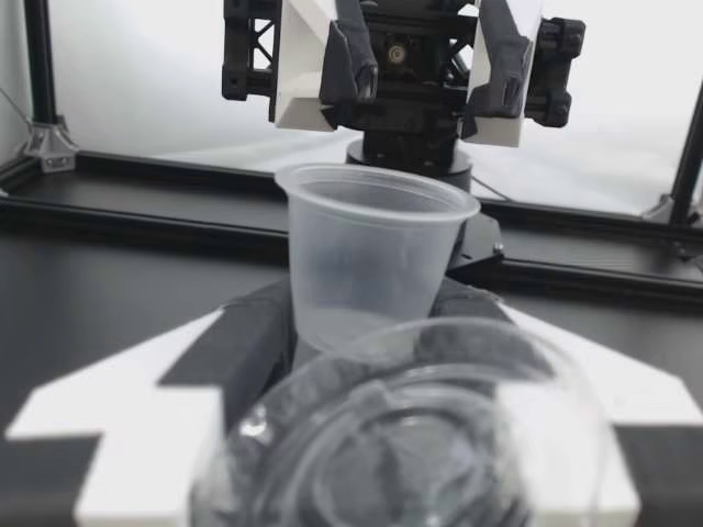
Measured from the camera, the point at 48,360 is 47 cm away.
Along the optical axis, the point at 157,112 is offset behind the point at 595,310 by 32 cm.
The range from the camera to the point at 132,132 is 93 cm.
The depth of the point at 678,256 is 74 cm.
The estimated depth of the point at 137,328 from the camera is 52 cm.
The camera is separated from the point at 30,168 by 79 cm.
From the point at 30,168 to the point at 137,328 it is 38 cm.
